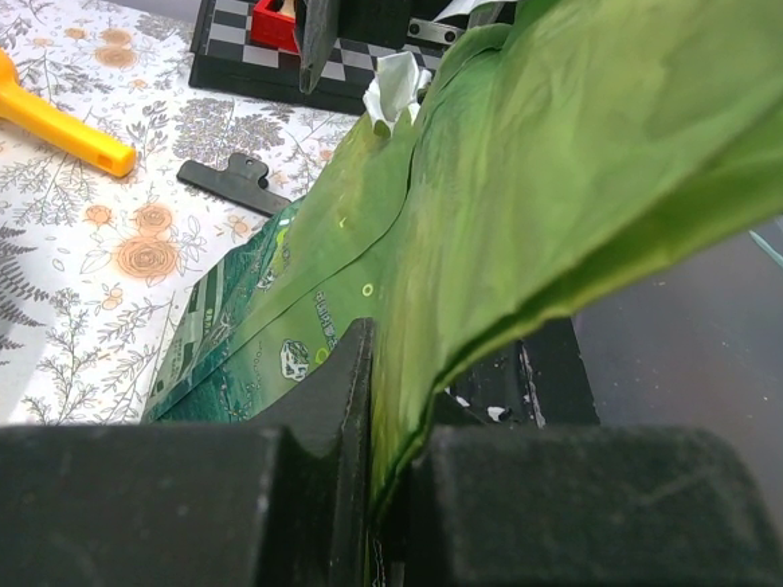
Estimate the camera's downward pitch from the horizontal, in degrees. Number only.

47

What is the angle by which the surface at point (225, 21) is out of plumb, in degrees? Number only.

89

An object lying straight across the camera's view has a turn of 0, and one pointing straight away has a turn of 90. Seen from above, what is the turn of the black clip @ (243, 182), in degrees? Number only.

15

